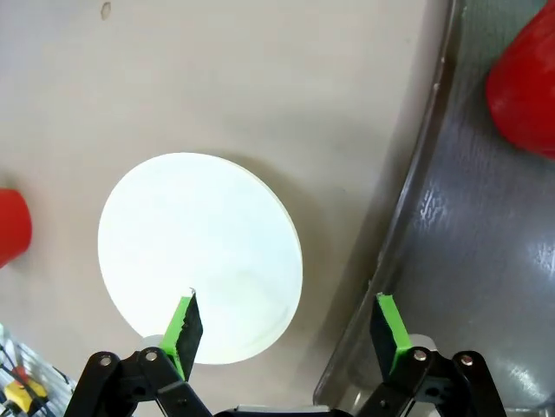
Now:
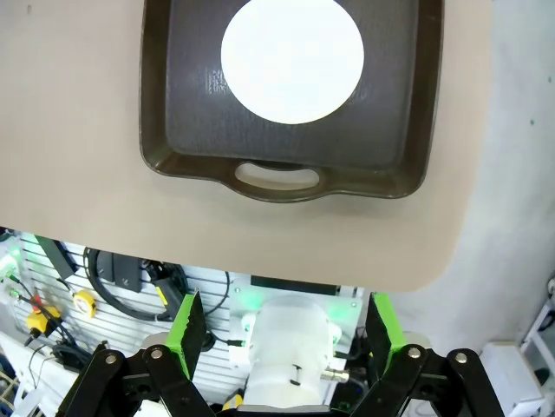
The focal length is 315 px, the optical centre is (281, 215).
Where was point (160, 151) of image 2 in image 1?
[332, 387]
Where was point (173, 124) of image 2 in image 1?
[363, 354]
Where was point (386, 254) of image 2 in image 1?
out of view
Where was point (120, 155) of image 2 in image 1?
[246, 361]
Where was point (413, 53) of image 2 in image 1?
out of view
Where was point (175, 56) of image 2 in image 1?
[410, 258]
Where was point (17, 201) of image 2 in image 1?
[26, 314]
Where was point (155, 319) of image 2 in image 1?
out of view
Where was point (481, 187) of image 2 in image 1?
hidden
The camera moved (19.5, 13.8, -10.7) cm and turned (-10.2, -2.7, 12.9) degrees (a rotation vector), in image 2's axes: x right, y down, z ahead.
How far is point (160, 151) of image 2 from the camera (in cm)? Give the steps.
Match in image 1: (332, 387)
Lens distortion: too large to triangulate
Estimated depth ≈ 31.4 cm
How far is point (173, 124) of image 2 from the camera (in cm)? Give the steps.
Match in image 1: (363, 354)
Lens distortion: too large to triangulate
Estimated depth ≈ 31.1 cm
